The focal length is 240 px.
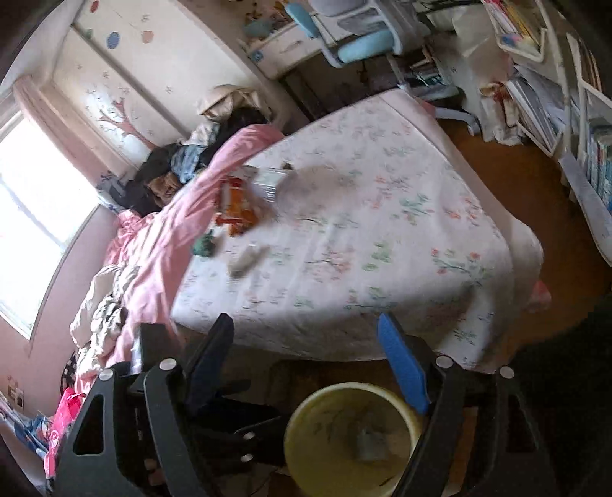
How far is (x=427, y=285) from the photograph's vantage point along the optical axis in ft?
0.548

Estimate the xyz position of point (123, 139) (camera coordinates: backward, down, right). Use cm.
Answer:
(-123.9, -91.3, -141.7)

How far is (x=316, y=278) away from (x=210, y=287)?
8.15 inches

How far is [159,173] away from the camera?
120.3 centimetres

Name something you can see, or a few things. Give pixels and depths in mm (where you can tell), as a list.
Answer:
- green crumpled scrap (205, 245): 427 mm
- pink duvet (161, 245): 553 mm
- floral sheet (383, 229): 224 mm
- grey wrapper (249, 260): 339 mm
- white box (270, 182): 317 mm
- window (34, 214)

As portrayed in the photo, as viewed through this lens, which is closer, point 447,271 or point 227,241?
point 447,271

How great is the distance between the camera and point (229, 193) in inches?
14.73

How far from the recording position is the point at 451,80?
74.5 centimetres

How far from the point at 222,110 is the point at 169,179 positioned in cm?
49.5

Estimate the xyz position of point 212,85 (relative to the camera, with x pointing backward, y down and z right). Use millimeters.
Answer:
(-985, -960, -527)

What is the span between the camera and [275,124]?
1.016 m

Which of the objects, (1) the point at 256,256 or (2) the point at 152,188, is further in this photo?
(2) the point at 152,188

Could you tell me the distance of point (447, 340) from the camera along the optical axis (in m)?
0.245

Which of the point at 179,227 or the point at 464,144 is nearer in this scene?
the point at 179,227

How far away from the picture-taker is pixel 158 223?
2.714ft

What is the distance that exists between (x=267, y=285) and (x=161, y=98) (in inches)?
61.05

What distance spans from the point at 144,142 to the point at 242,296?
1731 mm

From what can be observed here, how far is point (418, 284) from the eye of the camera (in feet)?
0.562
